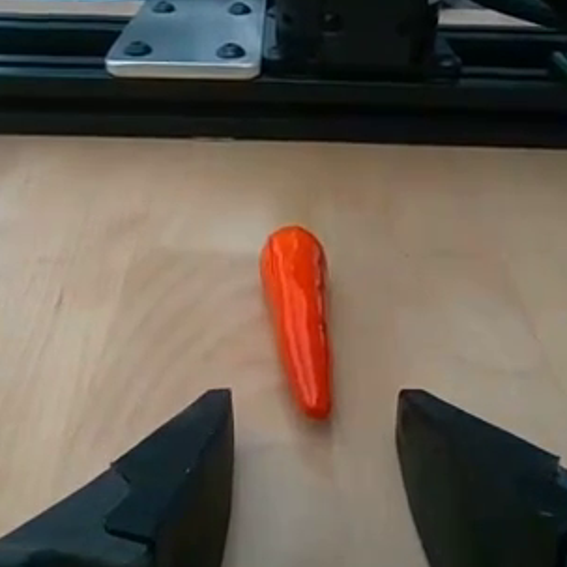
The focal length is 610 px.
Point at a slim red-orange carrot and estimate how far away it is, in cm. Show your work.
Position in the image: (298, 320)
Endpoints: (272, 324), (326, 321)
Size in pixels = √((326 − 272)² + (324 − 321)²) = 54 px
Real size ≈ 1.1 cm
Distance = focal length × real size ÷ size in pixels = 610 × 1.1 ÷ 54 = 12.4 cm
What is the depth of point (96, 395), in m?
0.125
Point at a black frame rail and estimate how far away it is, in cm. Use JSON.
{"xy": [219, 107], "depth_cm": 19.7}
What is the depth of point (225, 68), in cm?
18.9
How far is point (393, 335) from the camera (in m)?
0.138
